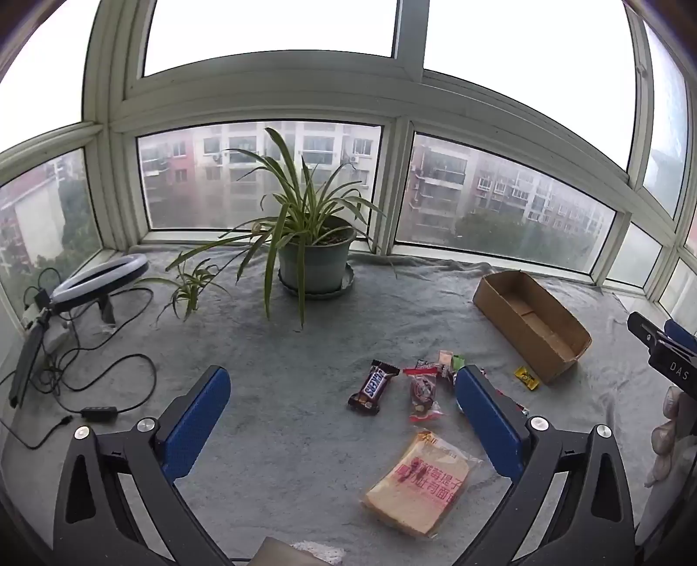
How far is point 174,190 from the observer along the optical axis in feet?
1.878

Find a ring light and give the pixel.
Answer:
(100, 278)

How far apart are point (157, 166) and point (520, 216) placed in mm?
1001

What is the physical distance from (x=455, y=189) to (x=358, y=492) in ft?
2.099

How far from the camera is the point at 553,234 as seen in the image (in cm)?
63.7

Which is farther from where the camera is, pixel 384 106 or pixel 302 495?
pixel 384 106

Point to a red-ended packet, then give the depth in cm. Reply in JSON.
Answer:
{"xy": [422, 394], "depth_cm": 31.8}

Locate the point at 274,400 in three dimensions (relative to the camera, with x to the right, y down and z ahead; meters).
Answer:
(-0.090, 0.144, 0.320)

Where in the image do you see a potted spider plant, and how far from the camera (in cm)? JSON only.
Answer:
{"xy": [313, 252], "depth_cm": 42.8}

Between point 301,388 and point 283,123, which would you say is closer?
point 301,388

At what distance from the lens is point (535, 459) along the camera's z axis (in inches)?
1.91

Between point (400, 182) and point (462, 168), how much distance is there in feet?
0.572

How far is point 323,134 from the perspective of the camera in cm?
51.0

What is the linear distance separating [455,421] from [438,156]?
0.541m

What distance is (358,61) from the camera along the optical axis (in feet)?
1.211

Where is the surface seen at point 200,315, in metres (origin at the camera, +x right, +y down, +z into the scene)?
(-0.252, 0.046, 0.425)

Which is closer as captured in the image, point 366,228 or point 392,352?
point 392,352

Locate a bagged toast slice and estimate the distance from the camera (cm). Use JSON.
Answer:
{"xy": [420, 483], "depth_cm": 21.4}

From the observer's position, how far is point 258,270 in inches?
21.74

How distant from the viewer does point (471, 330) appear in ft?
1.514

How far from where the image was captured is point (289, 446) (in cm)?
27.1
